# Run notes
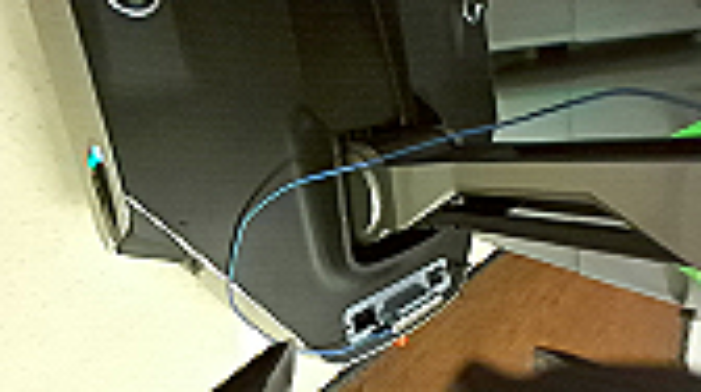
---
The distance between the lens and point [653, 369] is 3.4 in.
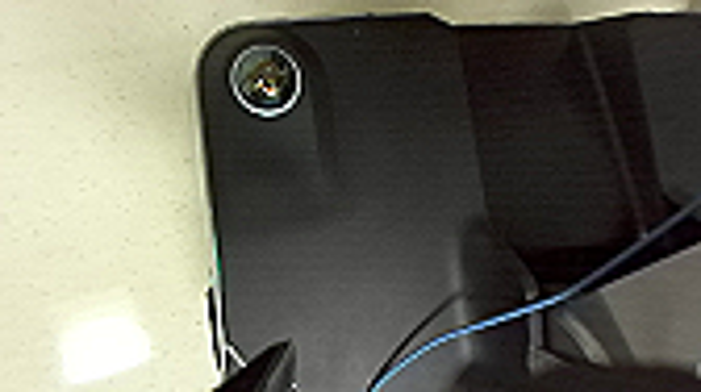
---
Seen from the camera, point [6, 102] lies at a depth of 21.2 in.
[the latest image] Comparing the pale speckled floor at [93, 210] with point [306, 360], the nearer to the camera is point [306, 360].
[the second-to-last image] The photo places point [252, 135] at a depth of 17.6 in.
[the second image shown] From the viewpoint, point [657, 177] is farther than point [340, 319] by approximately 3.4 in.
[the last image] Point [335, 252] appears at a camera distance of 12.0 in.
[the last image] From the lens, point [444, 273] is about 12.4 in away.
